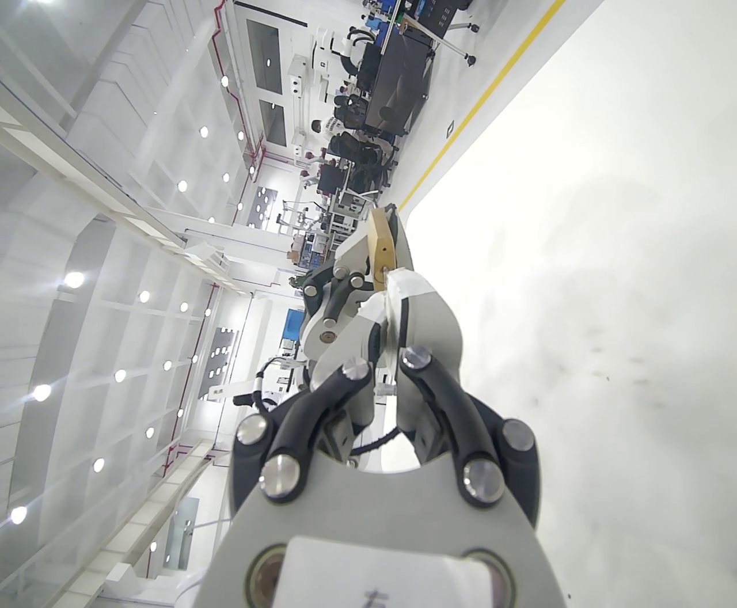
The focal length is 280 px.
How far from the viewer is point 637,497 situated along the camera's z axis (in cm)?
15.8

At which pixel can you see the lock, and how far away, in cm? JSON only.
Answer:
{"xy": [380, 247], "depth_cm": 21.2}

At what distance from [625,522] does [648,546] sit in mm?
18

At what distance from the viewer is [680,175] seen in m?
0.175

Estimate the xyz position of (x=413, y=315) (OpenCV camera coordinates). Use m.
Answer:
(0.018, 0.013, 0.123)

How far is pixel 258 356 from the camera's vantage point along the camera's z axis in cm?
637.0

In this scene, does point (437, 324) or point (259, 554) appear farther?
point (437, 324)

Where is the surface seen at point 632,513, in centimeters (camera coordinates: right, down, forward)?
(16.5, 14.5, 15.9)

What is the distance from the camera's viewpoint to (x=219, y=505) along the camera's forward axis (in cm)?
527.7

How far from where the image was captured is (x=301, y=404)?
90mm

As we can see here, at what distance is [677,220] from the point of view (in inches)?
6.81

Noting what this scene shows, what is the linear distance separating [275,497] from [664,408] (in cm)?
22.4

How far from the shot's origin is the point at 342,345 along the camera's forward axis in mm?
120

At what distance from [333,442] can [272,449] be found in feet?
0.073

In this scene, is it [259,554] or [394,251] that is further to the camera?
[394,251]

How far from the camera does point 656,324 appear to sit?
0.571ft

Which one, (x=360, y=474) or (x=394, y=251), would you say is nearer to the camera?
(x=360, y=474)
